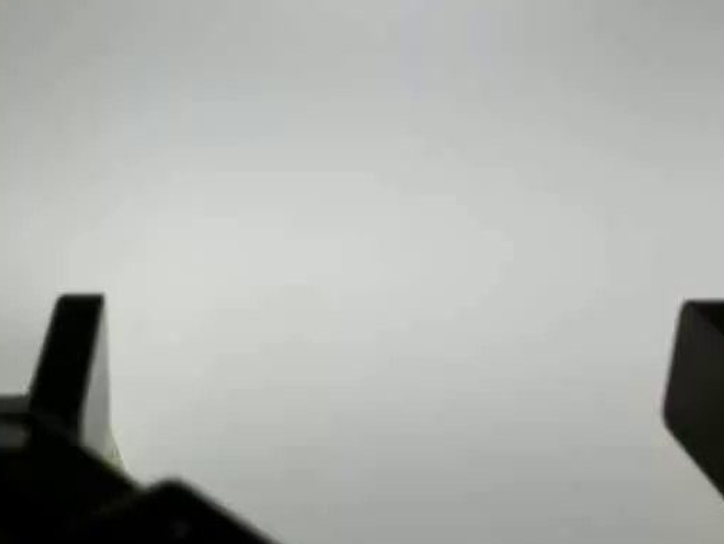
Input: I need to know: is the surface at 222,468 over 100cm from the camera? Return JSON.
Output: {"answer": false}
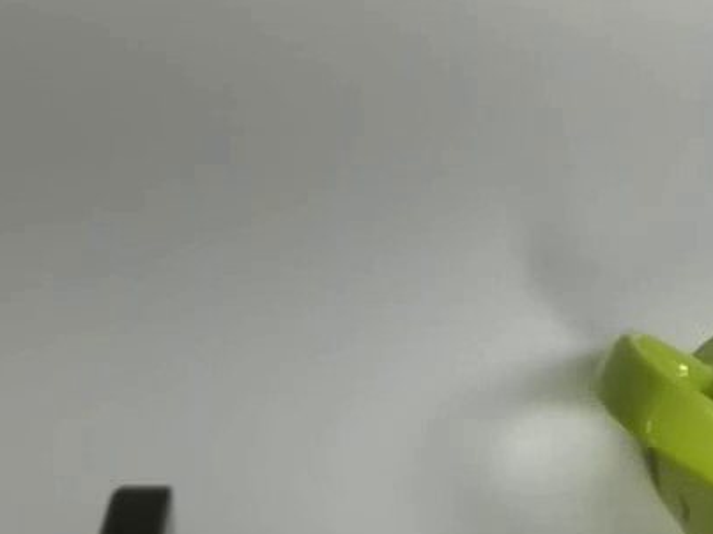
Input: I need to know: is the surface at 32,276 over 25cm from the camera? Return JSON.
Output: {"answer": true}
